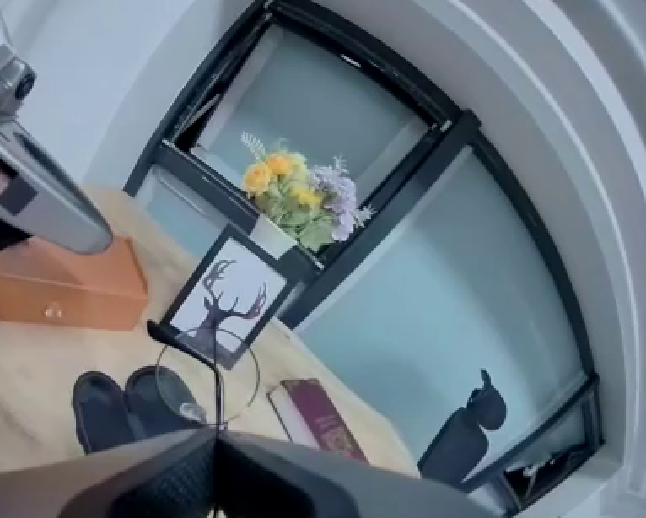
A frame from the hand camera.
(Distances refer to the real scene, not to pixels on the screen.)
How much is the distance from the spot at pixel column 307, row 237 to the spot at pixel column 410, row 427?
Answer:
approx. 1.39 metres
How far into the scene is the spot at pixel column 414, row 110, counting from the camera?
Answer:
approx. 1.02 metres
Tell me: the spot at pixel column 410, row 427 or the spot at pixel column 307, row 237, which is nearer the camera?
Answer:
the spot at pixel column 307, row 237
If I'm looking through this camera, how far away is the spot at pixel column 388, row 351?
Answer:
approx. 1.22 metres
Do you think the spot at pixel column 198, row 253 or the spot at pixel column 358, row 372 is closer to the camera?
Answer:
the spot at pixel column 198, row 253
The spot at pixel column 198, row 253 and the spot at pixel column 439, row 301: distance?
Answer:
approx. 1.12 metres
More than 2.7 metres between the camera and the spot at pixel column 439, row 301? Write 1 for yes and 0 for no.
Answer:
0
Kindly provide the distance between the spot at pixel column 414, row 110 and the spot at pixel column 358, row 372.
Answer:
approx. 1.15 metres
